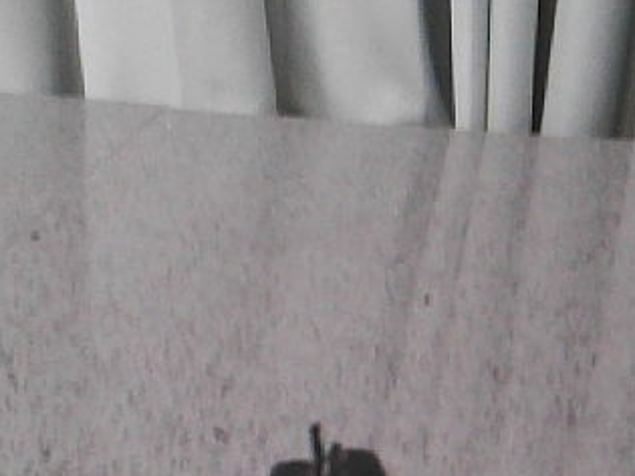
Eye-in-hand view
quick q: point 41,267 farther from cam than point 335,67? Return a boolean.
False
How much distance lies between point 591,432 and point 164,474, point to point?
It's about 13.0 centimeters.
How far back from the lens is point 482,462?
The depth is 28.5 centimeters.
